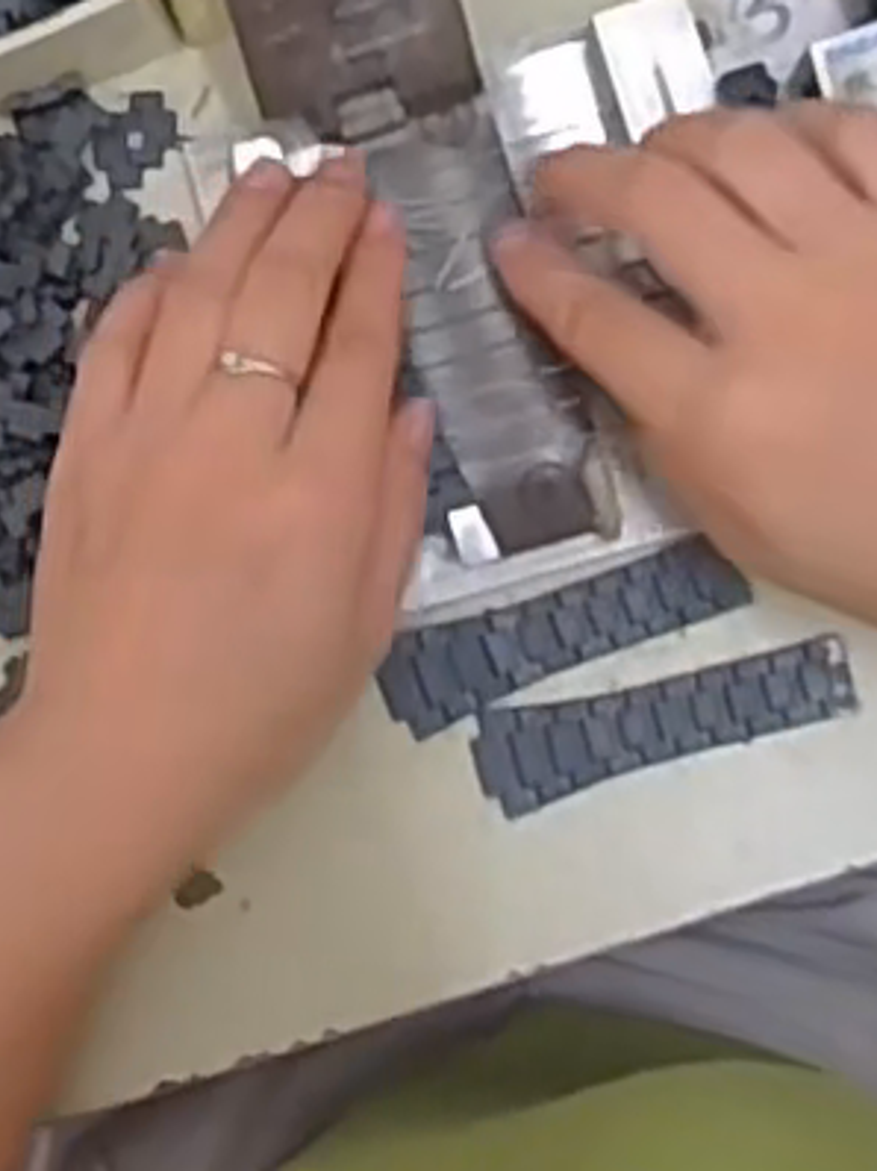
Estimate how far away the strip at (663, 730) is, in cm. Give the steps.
Edge pixels: (475, 772), (847, 655)
True size ≈ 9.0 cm
Size in pixels = √((847 − 475)² + (772 − 655)²) = 390 px
Focal length ≈ 1800 px
Distance = focal length × true size ÷ size in pixels = 1800 × 9.0 ÷ 390 = 41.5 cm
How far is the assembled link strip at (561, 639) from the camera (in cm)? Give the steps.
Edge pixels: (383, 698), (722, 558)
True size ≈ 8.5 cm
Size in pixels = √((722 − 383)² + (698 − 558)²) = 367 px
Distance = focal length × true size ÷ size in pixels = 1800 × 8.5 ÷ 367 = 41.7 cm
